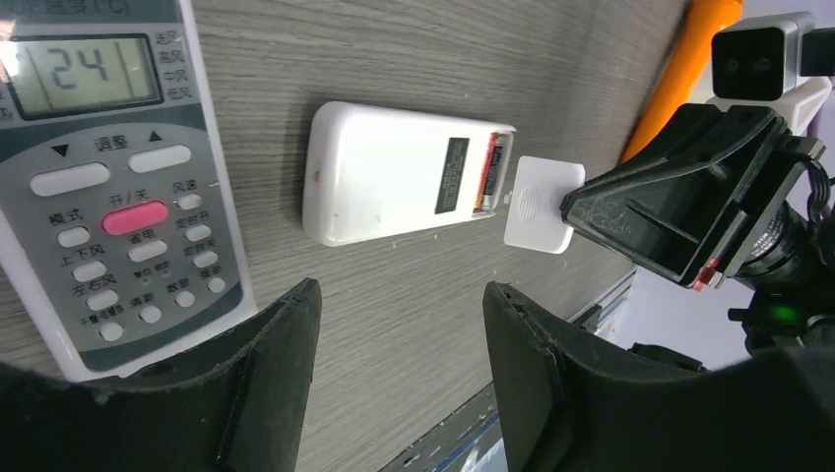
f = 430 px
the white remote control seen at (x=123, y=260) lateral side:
left
